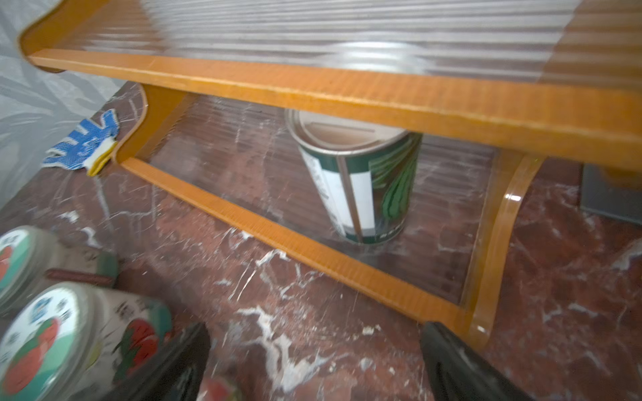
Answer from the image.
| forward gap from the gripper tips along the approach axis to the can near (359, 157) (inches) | 1.6 |
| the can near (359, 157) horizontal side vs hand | right |
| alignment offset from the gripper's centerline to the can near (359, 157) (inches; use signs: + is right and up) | [0.8, 2.3] |
